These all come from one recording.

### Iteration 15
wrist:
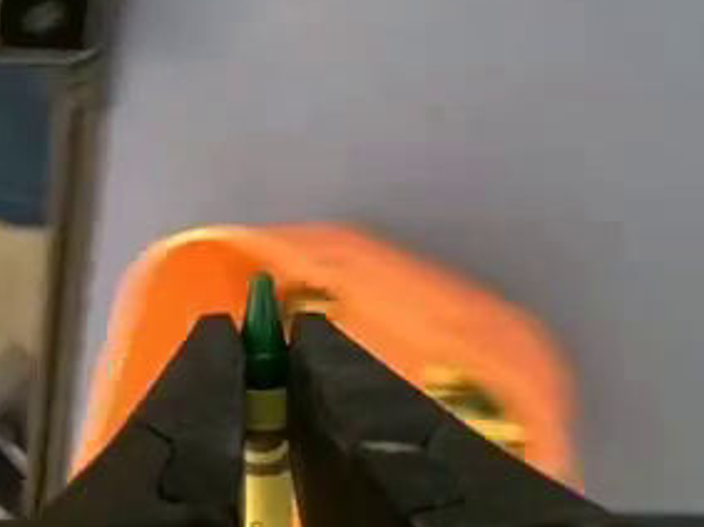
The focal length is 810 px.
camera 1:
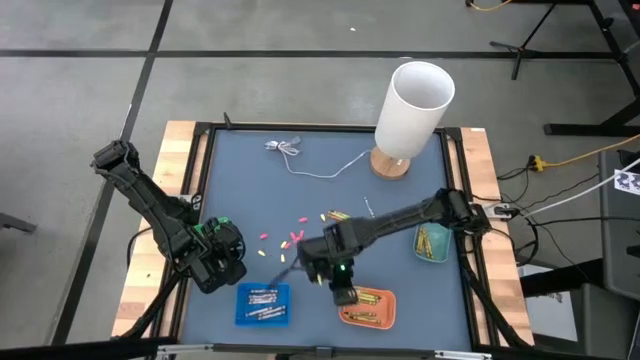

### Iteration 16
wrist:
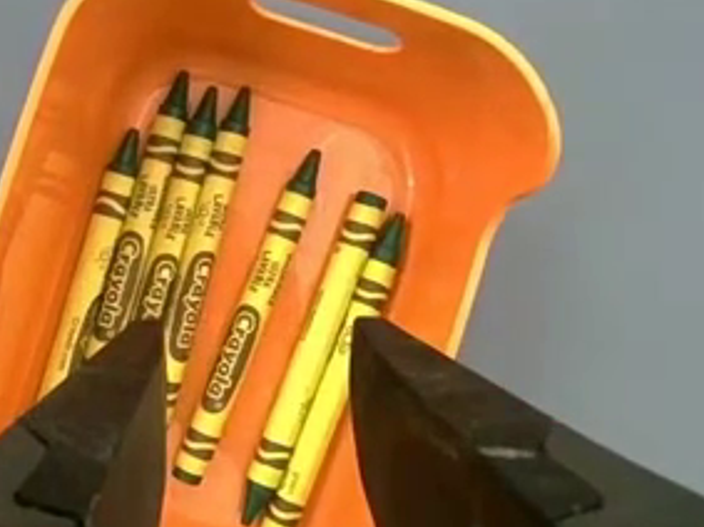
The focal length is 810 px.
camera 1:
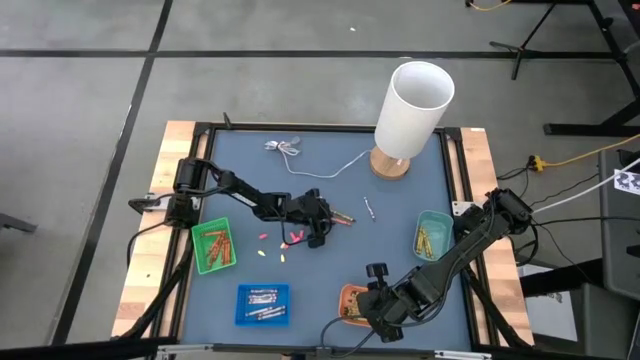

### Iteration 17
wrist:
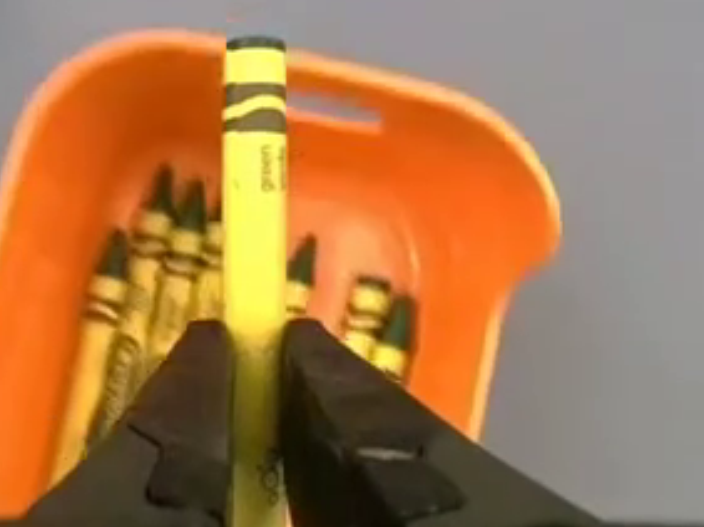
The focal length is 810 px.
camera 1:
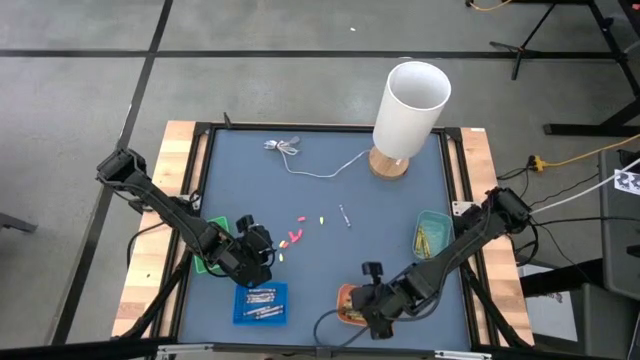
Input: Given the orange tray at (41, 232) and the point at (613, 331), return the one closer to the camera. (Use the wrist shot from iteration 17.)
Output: the orange tray at (41, 232)
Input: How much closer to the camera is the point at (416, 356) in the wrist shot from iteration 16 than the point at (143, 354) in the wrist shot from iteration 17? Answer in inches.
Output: 3.9 inches
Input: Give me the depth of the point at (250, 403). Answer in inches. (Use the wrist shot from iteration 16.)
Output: ~8.4 inches
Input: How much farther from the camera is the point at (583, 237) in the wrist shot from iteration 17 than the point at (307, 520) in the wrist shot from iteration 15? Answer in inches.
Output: 5.2 inches
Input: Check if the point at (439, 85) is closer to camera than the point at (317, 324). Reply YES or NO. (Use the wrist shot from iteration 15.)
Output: NO
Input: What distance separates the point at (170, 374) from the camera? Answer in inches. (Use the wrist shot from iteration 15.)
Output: ~3.4 inches
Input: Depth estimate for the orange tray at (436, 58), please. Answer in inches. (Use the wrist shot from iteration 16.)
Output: ~7.1 inches
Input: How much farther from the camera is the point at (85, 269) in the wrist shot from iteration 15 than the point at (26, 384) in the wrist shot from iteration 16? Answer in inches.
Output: 3.1 inches
